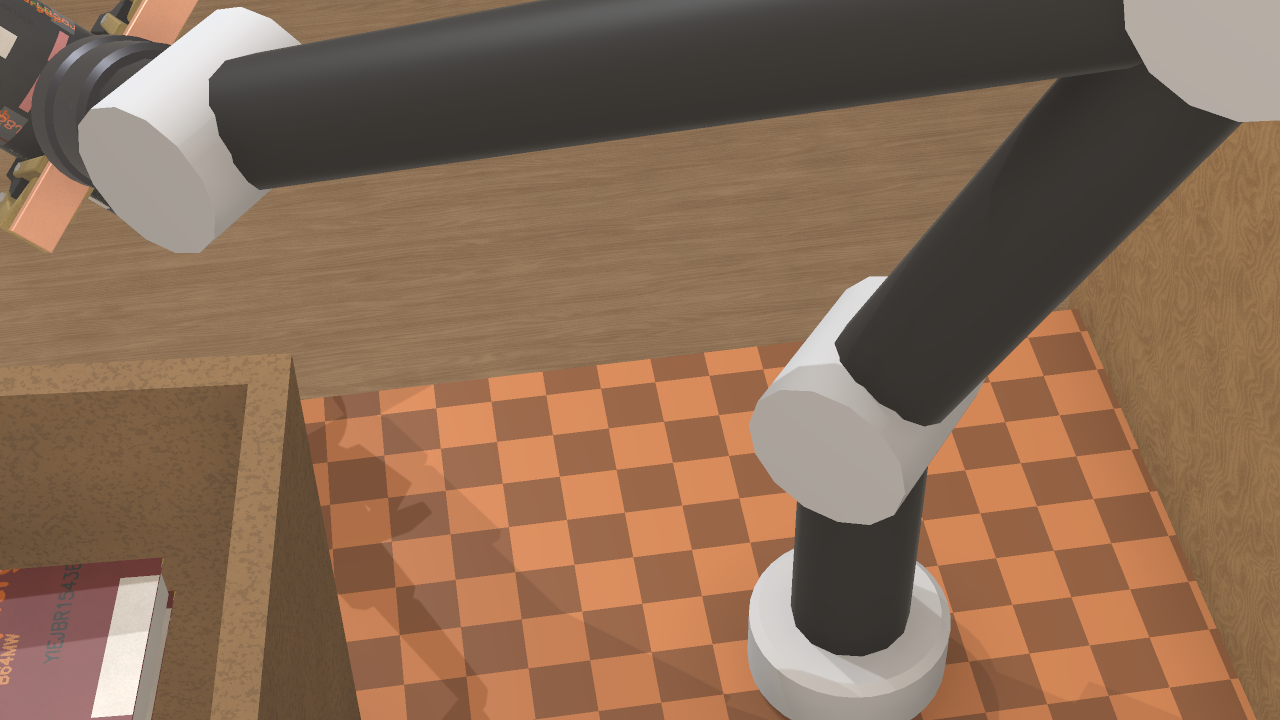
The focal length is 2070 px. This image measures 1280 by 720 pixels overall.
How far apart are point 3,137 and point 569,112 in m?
0.364

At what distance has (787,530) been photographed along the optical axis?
940 millimetres

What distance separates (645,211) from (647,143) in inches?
4.47

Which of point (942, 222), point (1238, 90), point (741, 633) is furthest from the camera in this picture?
point (741, 633)

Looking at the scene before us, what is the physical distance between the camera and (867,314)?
730 mm

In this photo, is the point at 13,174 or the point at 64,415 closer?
the point at 64,415

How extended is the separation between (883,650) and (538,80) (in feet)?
1.012

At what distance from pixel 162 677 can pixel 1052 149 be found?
412mm

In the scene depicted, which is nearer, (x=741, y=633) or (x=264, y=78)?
(x=264, y=78)

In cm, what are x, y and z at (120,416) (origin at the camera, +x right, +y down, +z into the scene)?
(-17.8, 1.9, 71.1)

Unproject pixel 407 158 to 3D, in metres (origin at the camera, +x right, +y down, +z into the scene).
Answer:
(-0.080, -0.069, 0.709)

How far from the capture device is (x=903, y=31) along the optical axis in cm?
60.0

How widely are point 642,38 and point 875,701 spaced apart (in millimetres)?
324

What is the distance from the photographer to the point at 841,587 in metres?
0.816

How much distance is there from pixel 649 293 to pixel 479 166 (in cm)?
27.5

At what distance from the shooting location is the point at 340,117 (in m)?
0.707

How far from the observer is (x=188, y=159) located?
2.378 ft

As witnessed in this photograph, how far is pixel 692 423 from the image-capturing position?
988 mm

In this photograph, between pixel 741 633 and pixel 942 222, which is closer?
pixel 942 222

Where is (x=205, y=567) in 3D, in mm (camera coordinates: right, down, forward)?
(-162, 77, 770)

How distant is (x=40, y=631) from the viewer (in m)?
0.709

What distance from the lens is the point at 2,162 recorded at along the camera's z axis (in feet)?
7.462

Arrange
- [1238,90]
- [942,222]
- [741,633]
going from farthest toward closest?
[741,633] > [942,222] > [1238,90]
